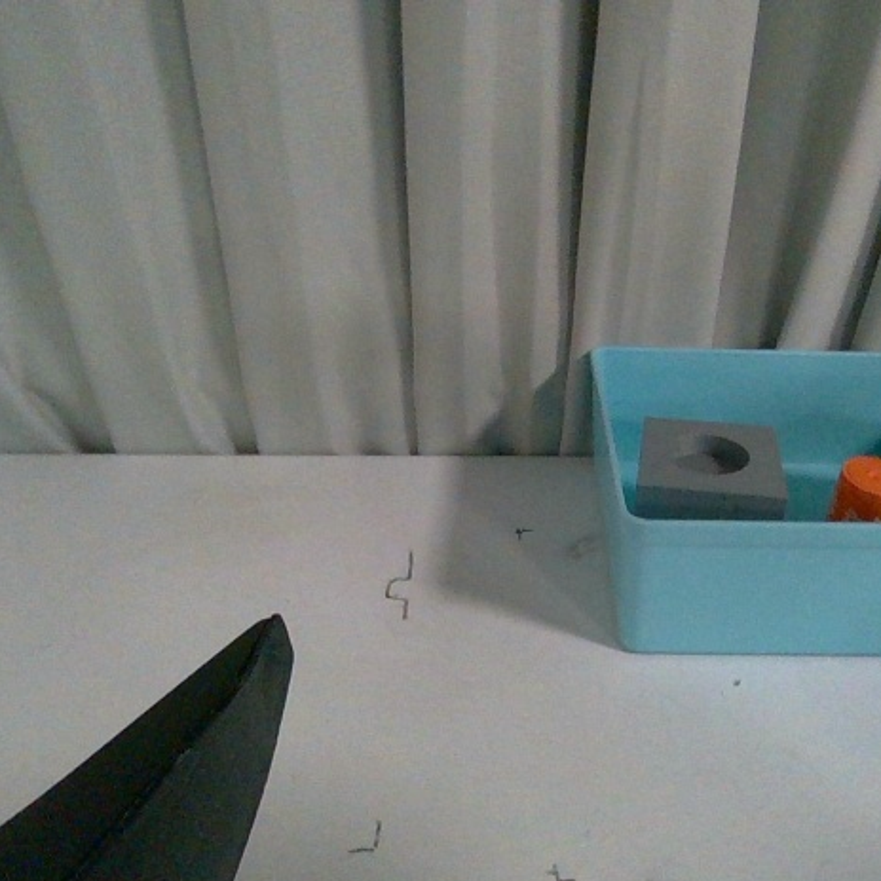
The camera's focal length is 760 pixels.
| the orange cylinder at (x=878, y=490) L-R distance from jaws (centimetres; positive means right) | 21 |
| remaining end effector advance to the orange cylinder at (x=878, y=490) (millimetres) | 301 |
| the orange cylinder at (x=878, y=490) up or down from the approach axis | down |
